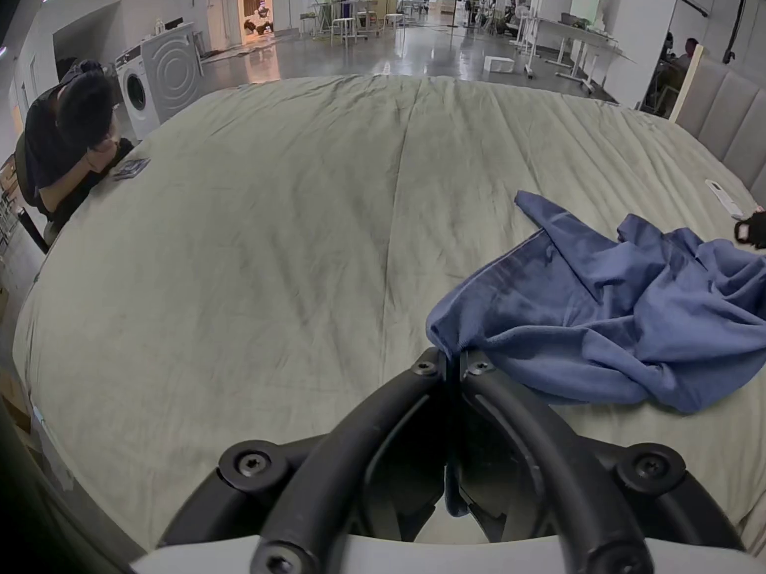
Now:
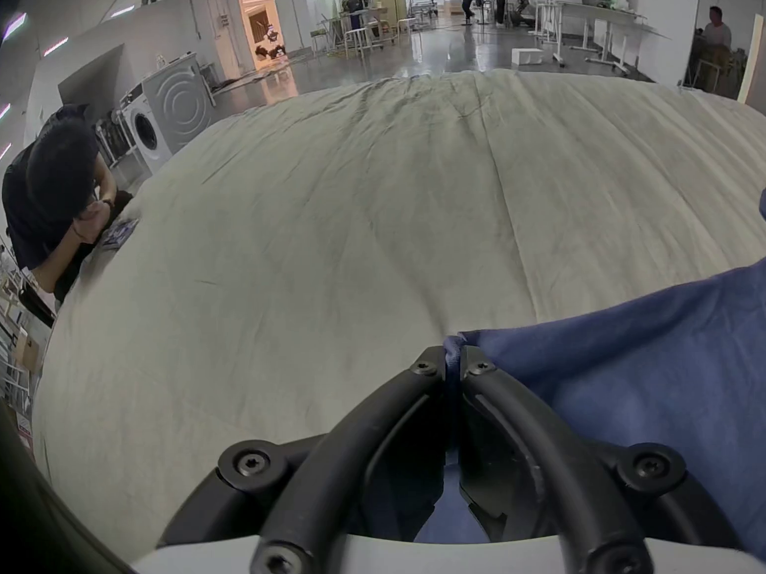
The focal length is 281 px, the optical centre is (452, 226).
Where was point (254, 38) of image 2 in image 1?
[245, 11]
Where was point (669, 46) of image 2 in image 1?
[633, 70]
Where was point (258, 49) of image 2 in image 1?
[247, 23]
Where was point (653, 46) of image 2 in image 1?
[618, 68]
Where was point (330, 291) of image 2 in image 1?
[295, 190]
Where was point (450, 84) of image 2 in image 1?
[401, 85]
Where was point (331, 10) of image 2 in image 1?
out of view
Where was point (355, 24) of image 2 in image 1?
[344, 12]
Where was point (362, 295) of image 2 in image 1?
[312, 192]
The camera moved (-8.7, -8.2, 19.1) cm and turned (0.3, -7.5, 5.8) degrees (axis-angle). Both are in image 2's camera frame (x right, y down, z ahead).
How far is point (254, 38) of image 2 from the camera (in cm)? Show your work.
In image 1: (245, 11)
Lens distortion: too large to triangulate
Depth: about 470.8 cm
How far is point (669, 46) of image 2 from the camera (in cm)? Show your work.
In image 1: (633, 70)
Lens distortion: too large to triangulate
Depth: about 179.5 cm
